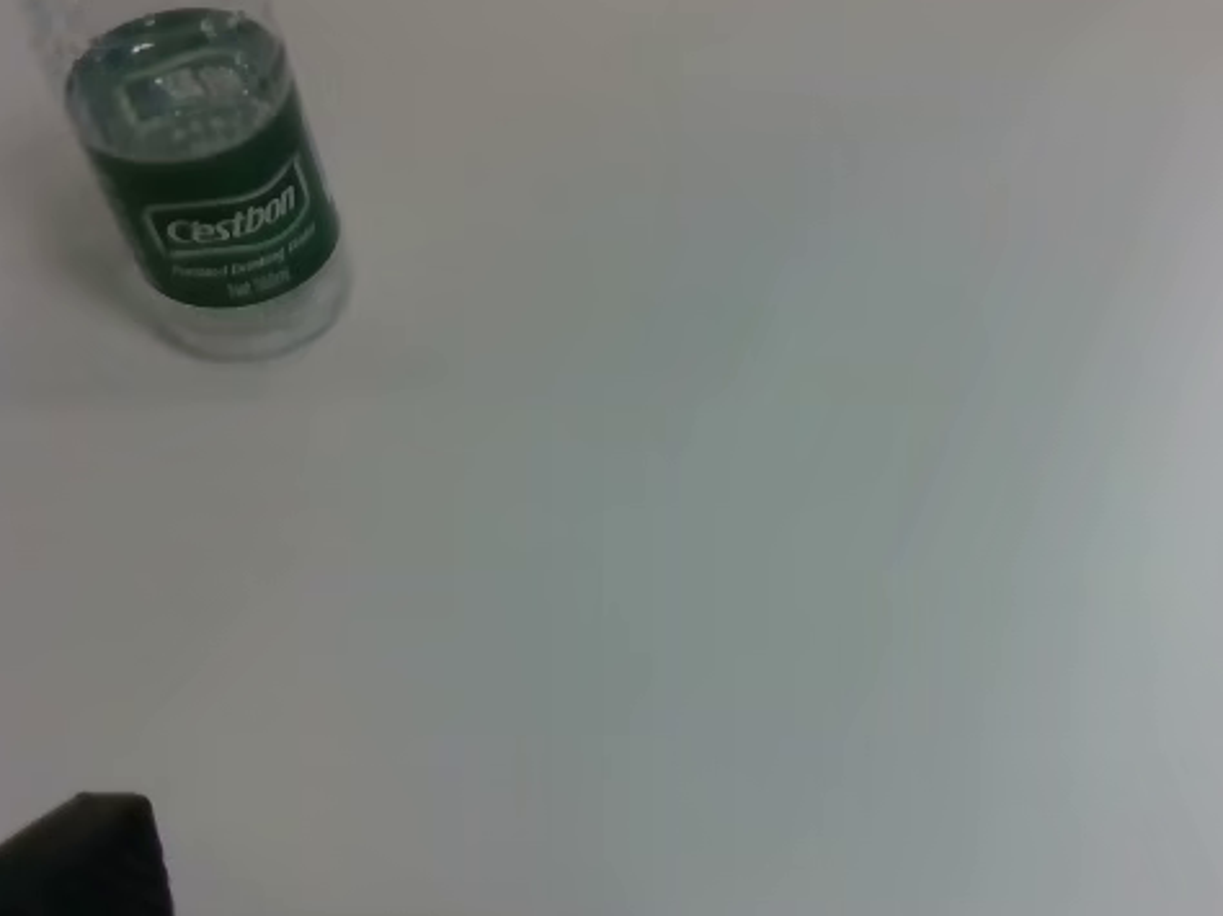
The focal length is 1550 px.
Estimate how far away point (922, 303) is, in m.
0.45
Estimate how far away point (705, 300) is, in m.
0.45
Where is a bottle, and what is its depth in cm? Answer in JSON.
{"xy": [150, 19], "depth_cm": 33.5}
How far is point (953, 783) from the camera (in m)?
0.35
